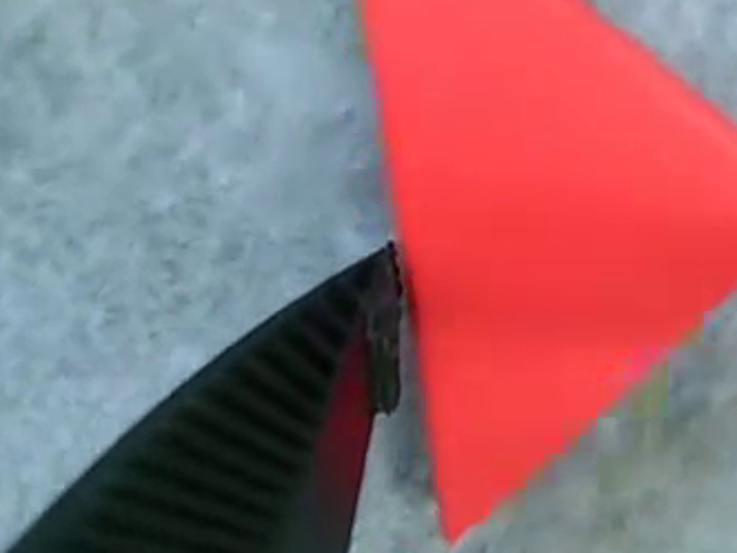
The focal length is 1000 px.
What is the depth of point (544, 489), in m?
0.143
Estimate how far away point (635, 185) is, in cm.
11.0
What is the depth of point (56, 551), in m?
0.080
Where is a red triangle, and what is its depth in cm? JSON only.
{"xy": [584, 205], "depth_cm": 11.1}
